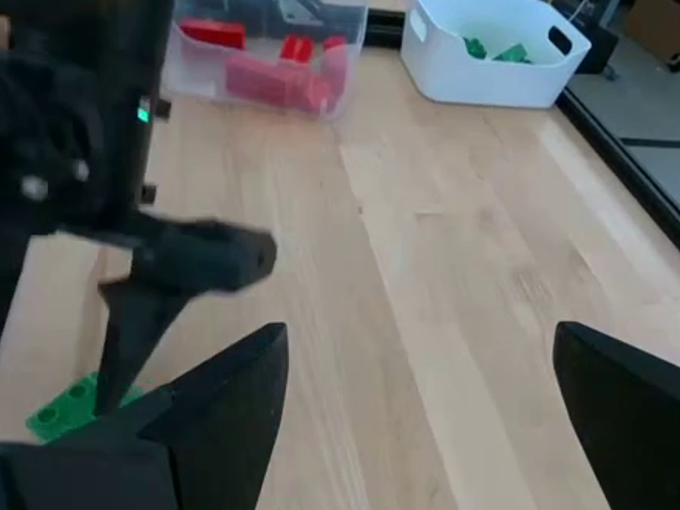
[request] Which is nearer in depth, the point at (588, 237) or the point at (37, 441)?
1. the point at (588, 237)
2. the point at (37, 441)
[reply] 2.
[request] Estimate the camera's range to the point at (606, 221).
1. 17.6 in
2. 11.3 in
[reply] 1.
[request] What depth does the camera see the point at (47, 265) at?
1. 6.2 in
2. 12.6 in
[reply] 2.
[request] What's the camera depth reading for the point at (499, 197)?
1. 9.5 in
2. 2.9 in
3. 17.5 in
4. 5.2 in
[reply] 3.
[request] What's the distance to the point at (322, 158) from the camera position?
1. 33.2 in
2. 17.3 in
3. 122.2 in
4. 63.7 in
[reply] 2.
